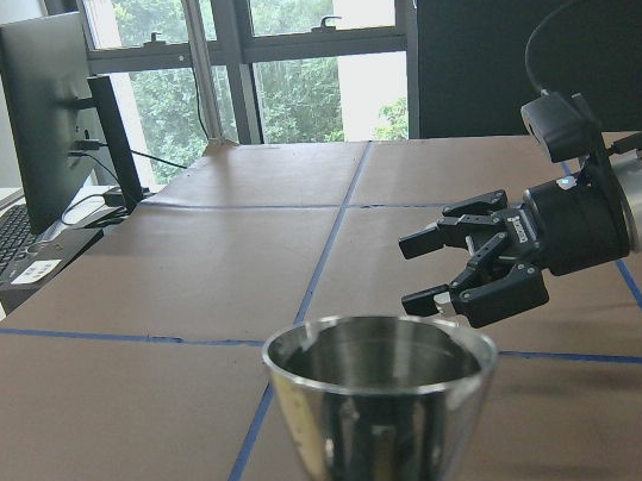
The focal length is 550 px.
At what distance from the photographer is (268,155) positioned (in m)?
1.303

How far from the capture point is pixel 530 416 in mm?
495

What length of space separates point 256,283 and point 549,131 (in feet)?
1.563

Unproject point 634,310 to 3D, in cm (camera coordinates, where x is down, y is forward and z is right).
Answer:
(7.9, 62.0, 35.5)

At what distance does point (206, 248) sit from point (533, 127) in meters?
0.591

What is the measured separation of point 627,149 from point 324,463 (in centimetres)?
31.2

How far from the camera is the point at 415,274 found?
29.30 inches

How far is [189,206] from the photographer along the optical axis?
104.7cm

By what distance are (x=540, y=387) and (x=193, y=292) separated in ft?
1.491

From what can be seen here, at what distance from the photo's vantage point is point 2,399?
59.2cm

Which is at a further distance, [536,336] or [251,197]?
[251,197]

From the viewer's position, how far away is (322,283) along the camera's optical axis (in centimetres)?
74.5

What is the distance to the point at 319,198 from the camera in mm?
1020

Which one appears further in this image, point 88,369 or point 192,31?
point 192,31

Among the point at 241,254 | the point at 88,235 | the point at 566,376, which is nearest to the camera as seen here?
the point at 566,376

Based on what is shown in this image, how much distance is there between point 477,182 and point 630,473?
65.9cm

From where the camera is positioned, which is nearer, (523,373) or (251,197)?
(523,373)

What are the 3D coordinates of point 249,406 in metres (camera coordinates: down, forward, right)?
(0.164, 0.545, -0.070)

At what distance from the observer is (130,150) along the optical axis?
112.9 centimetres

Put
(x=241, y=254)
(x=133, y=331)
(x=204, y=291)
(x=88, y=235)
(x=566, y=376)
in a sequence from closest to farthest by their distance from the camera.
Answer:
(x=566, y=376) → (x=133, y=331) → (x=204, y=291) → (x=241, y=254) → (x=88, y=235)

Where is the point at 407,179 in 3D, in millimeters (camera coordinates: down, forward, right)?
(-118, 1067, 168)

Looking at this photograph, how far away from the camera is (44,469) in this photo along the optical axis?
0.497 metres

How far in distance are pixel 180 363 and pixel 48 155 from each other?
0.519 metres
